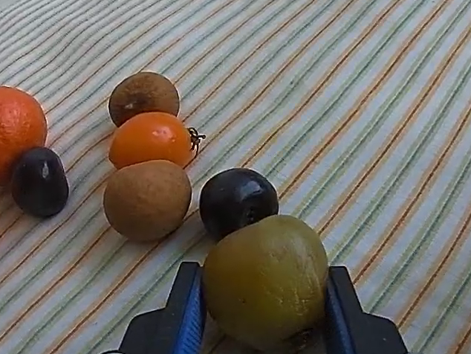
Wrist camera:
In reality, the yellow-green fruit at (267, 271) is 3 centimeters wide.
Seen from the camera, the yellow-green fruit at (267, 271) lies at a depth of 10 centimeters.
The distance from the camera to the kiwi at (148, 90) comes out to 16 centimeters.
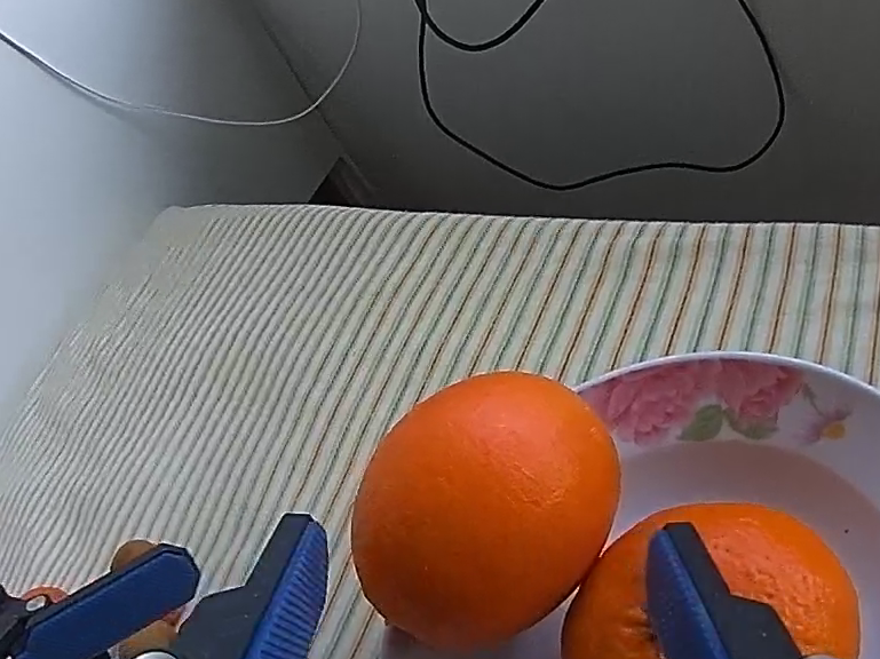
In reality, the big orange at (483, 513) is 7 centimeters wide.
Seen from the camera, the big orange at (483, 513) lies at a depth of 15 centimeters.
